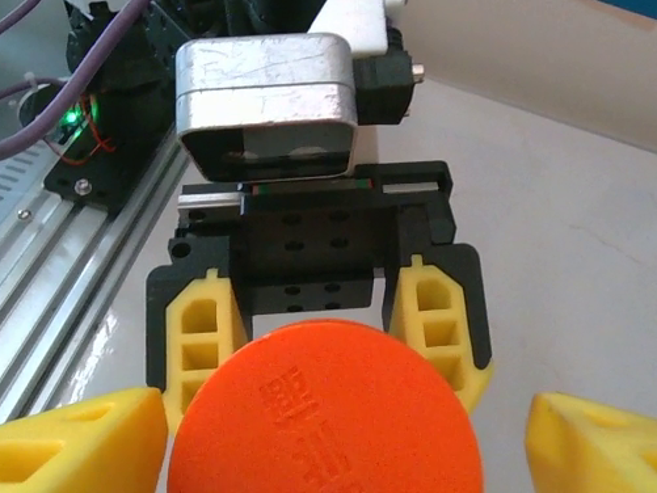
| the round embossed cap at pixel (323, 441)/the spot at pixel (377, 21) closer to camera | the round embossed cap at pixel (323, 441) |
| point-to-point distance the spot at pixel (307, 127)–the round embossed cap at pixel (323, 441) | 67mm |
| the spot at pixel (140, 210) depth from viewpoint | 457mm |
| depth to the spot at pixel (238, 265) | 177mm |
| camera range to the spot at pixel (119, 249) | 433mm |
